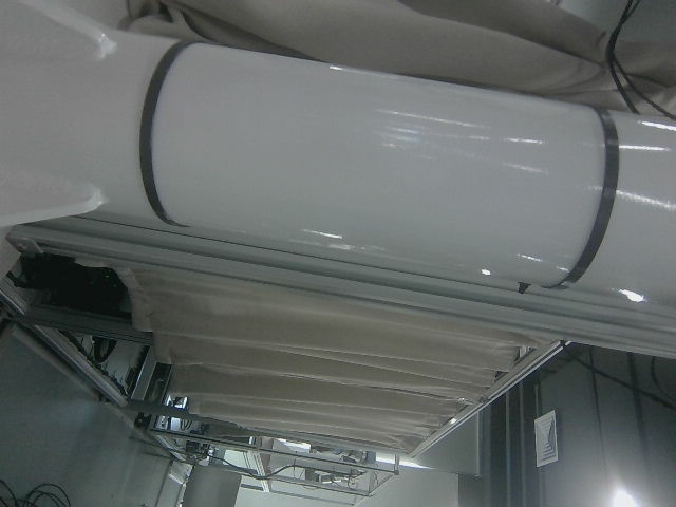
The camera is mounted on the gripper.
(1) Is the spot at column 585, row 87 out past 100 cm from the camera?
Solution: no
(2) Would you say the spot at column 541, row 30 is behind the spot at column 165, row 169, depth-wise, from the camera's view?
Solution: yes
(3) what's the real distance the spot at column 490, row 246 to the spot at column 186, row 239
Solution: 28.8 cm
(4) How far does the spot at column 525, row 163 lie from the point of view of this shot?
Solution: 27.0 cm
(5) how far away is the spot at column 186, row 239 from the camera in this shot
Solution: 45.6 cm
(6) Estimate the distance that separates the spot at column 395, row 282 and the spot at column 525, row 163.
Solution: 20.3 cm
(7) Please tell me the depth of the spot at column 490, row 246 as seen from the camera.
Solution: 28.6 cm
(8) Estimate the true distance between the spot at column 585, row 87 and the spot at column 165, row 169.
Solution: 62.4 cm
